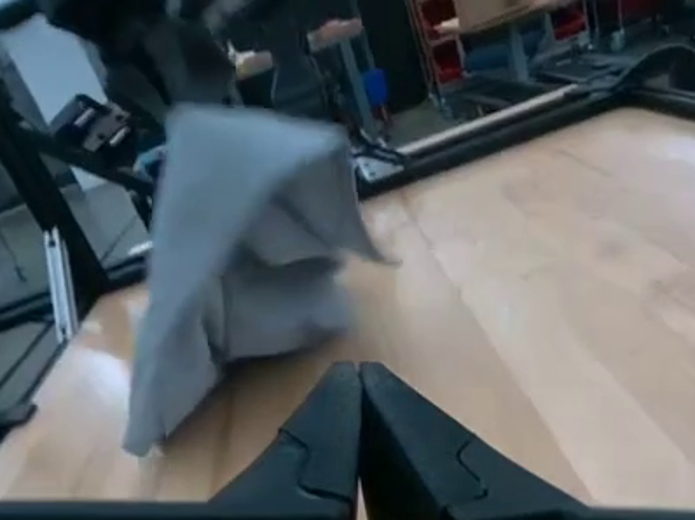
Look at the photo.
1. I need to know whether the cloth at (257, 205) is less than 11 cm from the hand's fingertips.
No.
